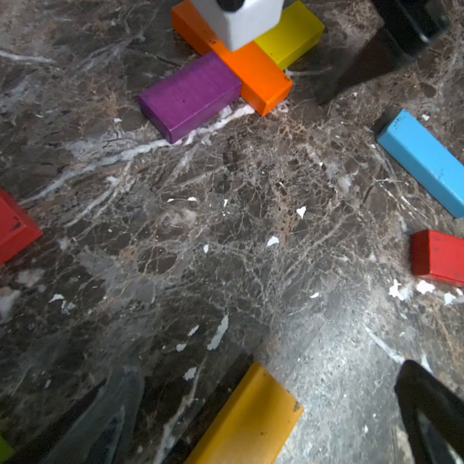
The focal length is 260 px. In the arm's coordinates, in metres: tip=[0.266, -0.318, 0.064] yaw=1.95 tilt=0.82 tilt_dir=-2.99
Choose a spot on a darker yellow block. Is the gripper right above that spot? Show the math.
Darker yellow block: pixel (248, 418)
Where the gripper would land: (242, 355)
Gap right in the image ≈ 0.002 m
Gap up in the image ≈ -0.023 m
Image right, in the arm's axes = (cos(yaw), sin(yaw)) = (cos(1.95), sin(1.95)) = (-0.370, 0.929)
Image up, in the arm's axes = (-sin(yaw), cos(yaw)) = (-0.929, -0.370)
Move = gap right · image right + gap up · image up = 0.002 · (-0.370, 0.929) + (-0.023) · (-0.929, -0.370) = (0.021, 0.010) m
Goal = tip + move = (0.266, -0.318) + (0.021, 0.010) = (0.287, -0.308) m
Distance to move = √(0.021² + 0.010²) = 0.023 m
Lined up (within 0.02 m)? 0.023 ≥ 0.02, so no
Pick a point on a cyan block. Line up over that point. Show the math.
Cyan block: pixel (430, 165)
Where the gripper would land: (242, 355)
Gap right in the image ≈ 0.133 m
Gap up in the image ≈ 0.118 m
Image right, in the arm's axes = (cos(yaw), sin(yaw)) = (cos(1.95), sin(1.95)) = (-0.370, 0.929)
Image up, in the arm's axes = (-sin(yaw), cos(yaw)) = (-0.929, -0.370)
Move = gap right · image right + gap up · image up = 0.133 · (-0.370, 0.929) + 0.118 · (-0.929, -0.370) = (-0.159, 0.080) m
Goal = tip + move = (0.266, -0.318) + (-0.159, 0.080) = (0.107, -0.238) m
Distance to move = √((-0.159)² + 0.080²) = 0.178 m
Lined up before the move (within 0.02 m)? 0.178 ≥ 0.02, so no
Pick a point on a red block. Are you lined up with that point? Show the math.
Red block: pixel (455, 261)
Where the gripper would land: (242, 355)
Gap right in the image ≈ 0.140 m
Gap up in the image ≈ 0.052 m
Image right, in the arm's axes = (cos(yaw), sin(yaw)) = (cos(1.95), sin(1.95)) = (-0.370, 0.929)
Image up, in the arm's axes = (-sin(yaw), cos(yaw)) = (-0.929, -0.370)
Move = gap right · image right + gap up · image up = 0.140 · (-0.370, 0.929) + 0.052 · (-0.929, -0.370) = (-0.100, 0.111) m
Goal = tip + move = (0.266, -0.318) + (-0.100, 0.111) = (0.166, -0.207) m
Distance to move = √((-0.100)² + 0.111²) = 0.149 m
Lined up (within 0.02 m)? 0.149 ≥ 0.02, so no
